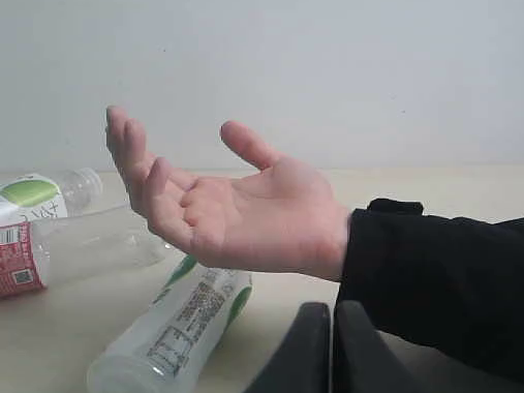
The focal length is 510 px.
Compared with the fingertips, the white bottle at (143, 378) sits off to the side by 11.0 cm to the left.
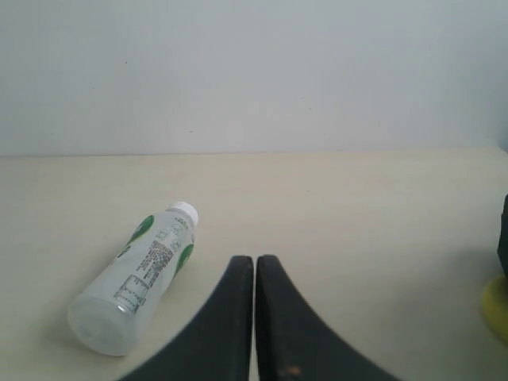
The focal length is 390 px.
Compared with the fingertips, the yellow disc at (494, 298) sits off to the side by 22.0 cm to the right.
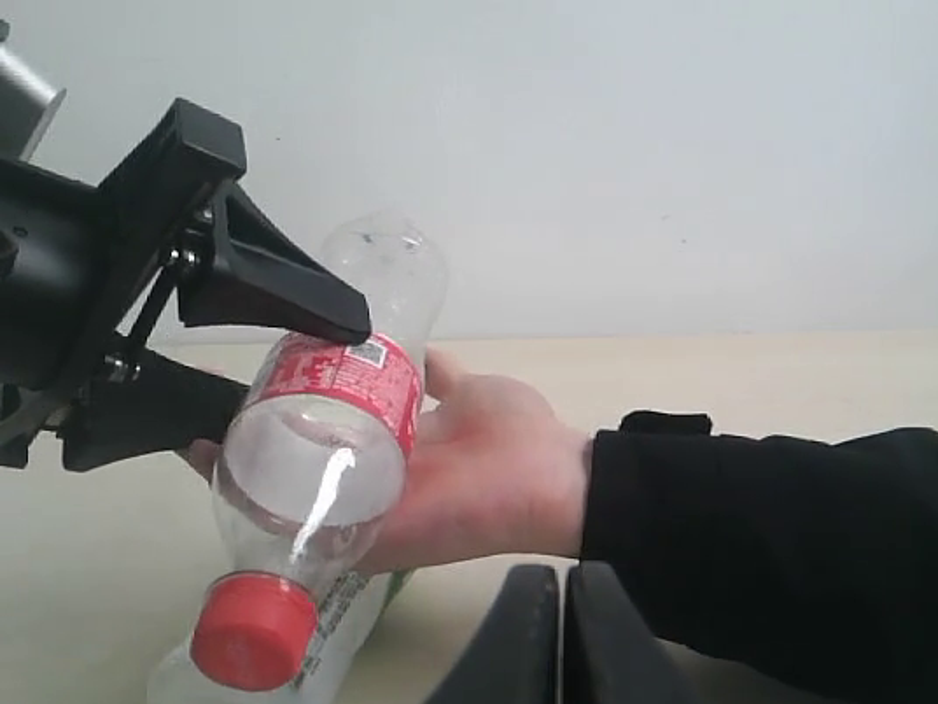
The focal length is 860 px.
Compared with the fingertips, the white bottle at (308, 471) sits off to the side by 7.1 cm to the left.
